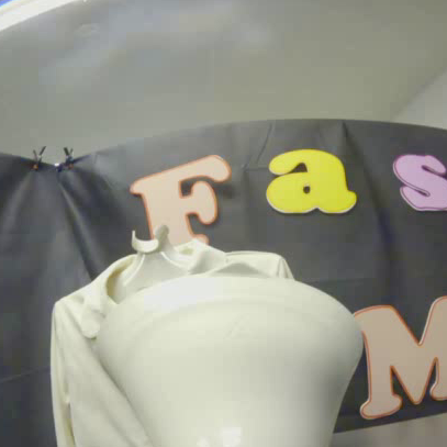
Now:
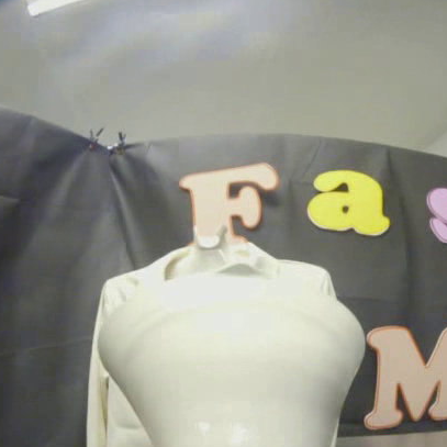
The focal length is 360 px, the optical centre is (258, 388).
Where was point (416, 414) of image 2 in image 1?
[416, 397]
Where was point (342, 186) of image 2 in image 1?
[299, 166]
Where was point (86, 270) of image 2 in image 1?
[44, 294]
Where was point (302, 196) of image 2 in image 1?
[259, 182]
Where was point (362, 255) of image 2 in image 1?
[333, 235]
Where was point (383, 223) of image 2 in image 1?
[350, 199]
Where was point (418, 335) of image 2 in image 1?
[406, 312]
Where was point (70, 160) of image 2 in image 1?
[15, 184]
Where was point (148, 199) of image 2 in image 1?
[102, 210]
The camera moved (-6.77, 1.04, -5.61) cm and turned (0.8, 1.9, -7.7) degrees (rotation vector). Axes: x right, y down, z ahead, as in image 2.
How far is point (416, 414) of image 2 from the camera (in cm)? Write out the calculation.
Match in image 1: (416, 397)
Lens distortion: too large to triangulate
Depth ≈ 91.9 cm
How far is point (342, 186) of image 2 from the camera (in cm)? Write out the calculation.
Match in image 1: (299, 166)
Lens distortion: too large to triangulate
Depth ≈ 84.3 cm
